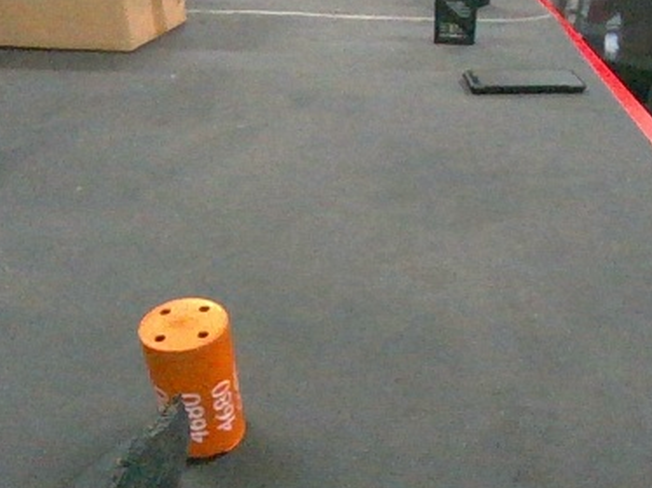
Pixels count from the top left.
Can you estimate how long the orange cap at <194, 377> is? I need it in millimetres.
~88 mm
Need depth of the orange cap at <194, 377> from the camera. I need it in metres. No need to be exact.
~0.35 m
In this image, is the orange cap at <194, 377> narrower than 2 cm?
no
